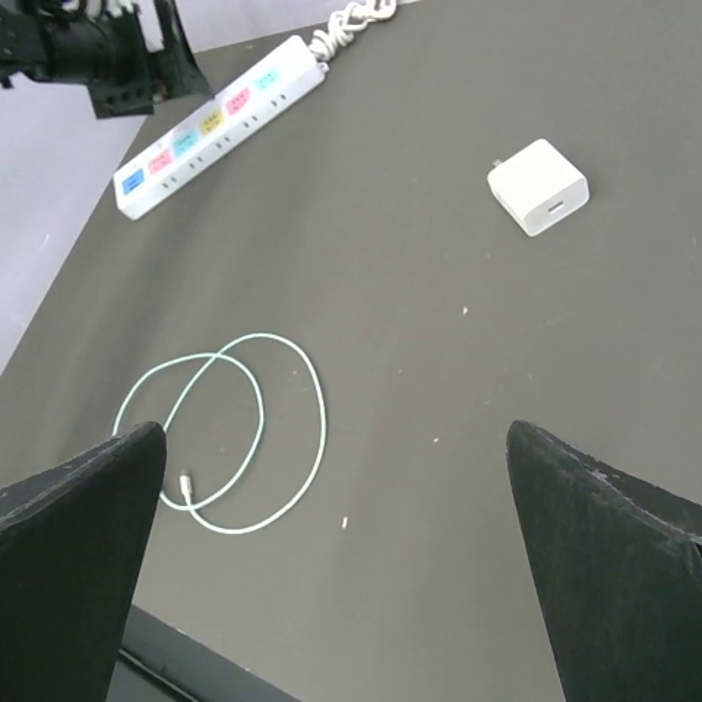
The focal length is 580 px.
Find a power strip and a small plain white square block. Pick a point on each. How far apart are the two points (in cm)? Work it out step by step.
Power strip: at (288, 72), depth ~ 66.8 cm
Small plain white square block: at (540, 186), depth ~ 42.9 cm
Offset across the image ~ 29.7 cm
Depth offset = 66.8 - 42.9 = 23.9 cm
Total distance = sqrt(offset across the image**2 + depth offset**2) = sqrt(29.7**2 + 23.9**2) = 38.1 cm
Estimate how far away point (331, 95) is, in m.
0.656
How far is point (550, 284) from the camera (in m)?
0.427
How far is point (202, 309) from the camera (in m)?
0.595
